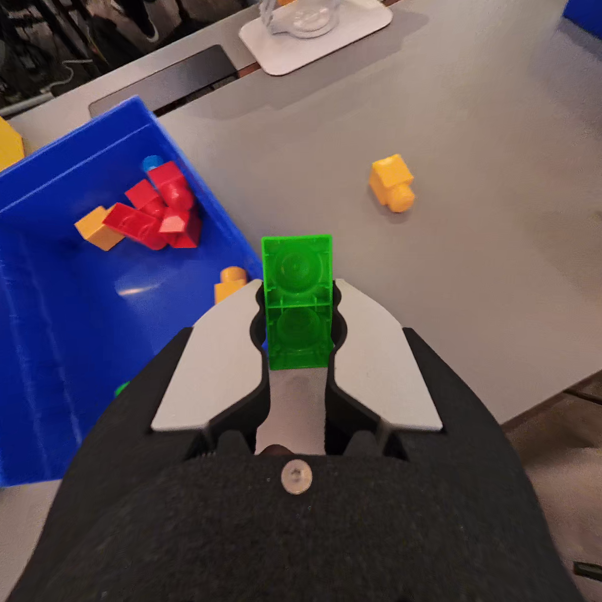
> Looking at this photo, what's the depth of the tabletop @ [456, 114], in cm? Reply in plain English.
Somewhere near 33.2 centimetres.
> If I'm looking through this camera, how far away is the green two-stud block @ [297, 303], in cm? Reply in plain English.
It's roughly 11.8 centimetres from the lens.
> Say which is nearer to the lens: the point at [239, 441] or the point at [505, 334]. Reply in plain English.
Should be the point at [239, 441].
> how far behind the point at [155, 404], depth-wise, is the point at [560, 16], in cm? Reply in plain English.
by 29.6 centimetres
